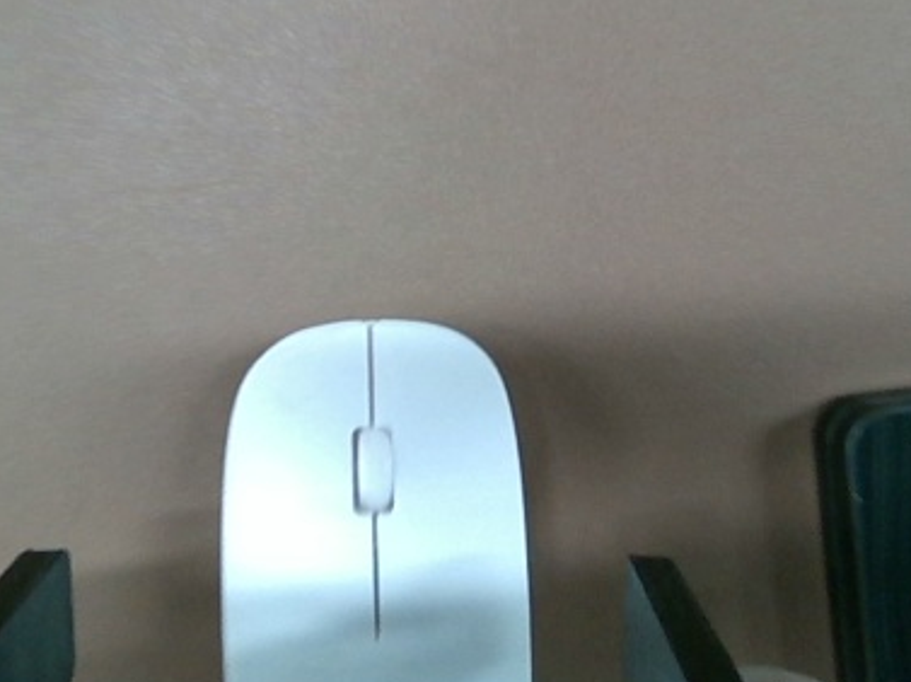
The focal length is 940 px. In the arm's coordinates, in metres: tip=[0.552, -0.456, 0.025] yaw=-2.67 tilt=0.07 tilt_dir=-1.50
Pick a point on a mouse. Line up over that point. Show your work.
Mouse: at (378, 562)
Spot straight below the gripper: (351, 566)
Gap right in the picture ~ 0.005 m
Gap up in the picture ~ 0.001 m
Picture right, in the arm's axes = (cos(yaw), sin(yaw)) = (cos(-2.67), sin(-2.67)) = (-0.891, -0.454)
Picture up, in the arm's axes = (-sin(yaw), cos(yaw)) = (0.454, -0.891)
Move = gap right * picture right + gap up * picture up = 0.005 * (-0.891, -0.454) + 0.001 * (0.454, -0.891) = (-0.004, -0.003) m
Target = tip + move = (0.552, -0.456) + (-0.004, -0.003) = (0.548, -0.459) m
Length of the move = sqrt((-0.004)**2 + (-0.003)**2) = 0.005 m
Lined up already (within 0.02 m)? 0.005 < 0.02, so yes
